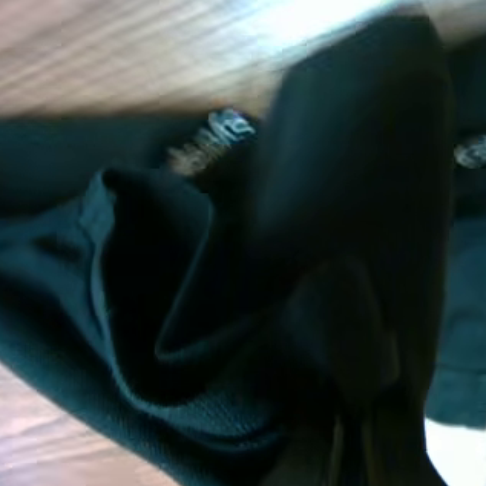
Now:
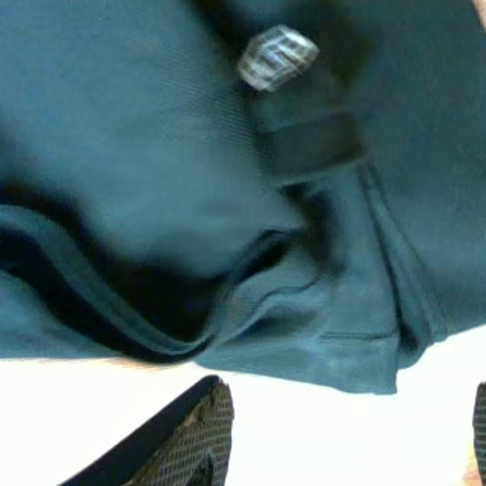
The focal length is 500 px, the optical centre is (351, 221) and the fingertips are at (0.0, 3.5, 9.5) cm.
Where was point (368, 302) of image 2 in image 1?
[484, 342]
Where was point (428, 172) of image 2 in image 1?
out of view
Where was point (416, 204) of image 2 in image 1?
out of view
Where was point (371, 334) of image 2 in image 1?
[482, 369]
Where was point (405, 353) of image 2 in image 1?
out of view
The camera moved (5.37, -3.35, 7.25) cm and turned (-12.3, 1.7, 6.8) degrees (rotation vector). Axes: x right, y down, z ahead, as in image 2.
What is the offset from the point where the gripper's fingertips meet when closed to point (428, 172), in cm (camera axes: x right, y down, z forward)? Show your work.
In image 1: out of view, so can't triangulate
Depth ~ 17.9 cm
Right of the camera = (x - centre x) * depth / focal length = (428 - 351) * 17.9 / 500 = 2.8 cm
Down from the camera = (y - centre y) * depth / focal length = (172 - 221) * 17.9 / 500 = -1.8 cm
Offset = (right, down, depth) - fingertips = (2.8, -1.8, 17.9) - (0.0, 3.5, 9.5) = (2.8, -5.3, 8.4) cm
Would the fingertips close on that exact spot? no
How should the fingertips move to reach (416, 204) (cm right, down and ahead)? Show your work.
In image 1: out of view, so can't triangulate
Depth ~ 18.4 cm
Right of the camera = (x - centre x) * depth / focal length = (416 - 351) * 18.4 / 500 = 2.4 cm
Down from the camera = (y - centre y) * depth / focal length = (204 - 221) * 18.4 / 500 = -0.6 cm
Offset = (right, down, depth) - fingertips = (2.4, -0.6, 18.4) - (0.0, 3.5, 9.5) = (2.4, -4.1, 8.9) cm
Would the fingertips close on that exact spot? no
